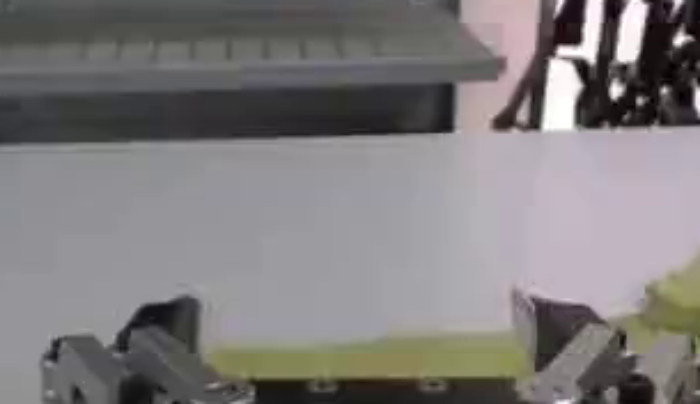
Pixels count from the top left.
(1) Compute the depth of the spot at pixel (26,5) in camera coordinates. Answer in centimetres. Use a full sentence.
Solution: The spot at pixel (26,5) sits 136 centimetres from the camera.
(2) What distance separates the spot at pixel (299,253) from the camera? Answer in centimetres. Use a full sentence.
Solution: The spot at pixel (299,253) is at a depth of 53 centimetres.
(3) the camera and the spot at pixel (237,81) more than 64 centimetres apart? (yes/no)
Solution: Yes.
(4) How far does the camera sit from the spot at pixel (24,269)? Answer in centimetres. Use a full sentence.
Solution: The z-distance from the camera to the spot at pixel (24,269) is 50 centimetres.
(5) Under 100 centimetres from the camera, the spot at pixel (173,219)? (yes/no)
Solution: Yes.
